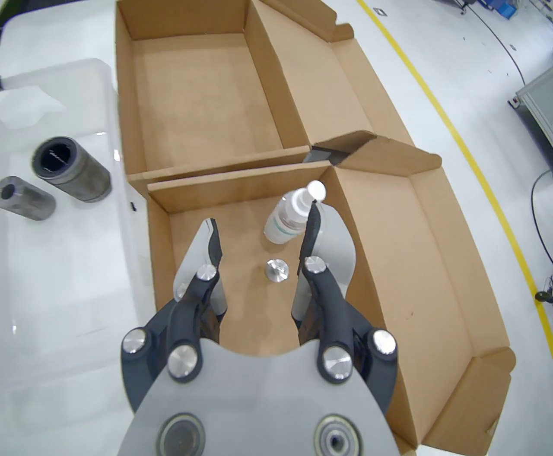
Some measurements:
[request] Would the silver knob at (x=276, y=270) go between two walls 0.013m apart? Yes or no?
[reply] No
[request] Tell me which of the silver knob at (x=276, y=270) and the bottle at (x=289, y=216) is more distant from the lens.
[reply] The silver knob
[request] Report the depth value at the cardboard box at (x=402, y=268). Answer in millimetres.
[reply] 254mm
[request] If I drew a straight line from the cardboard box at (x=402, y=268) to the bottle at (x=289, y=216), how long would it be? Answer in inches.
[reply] 6.9in
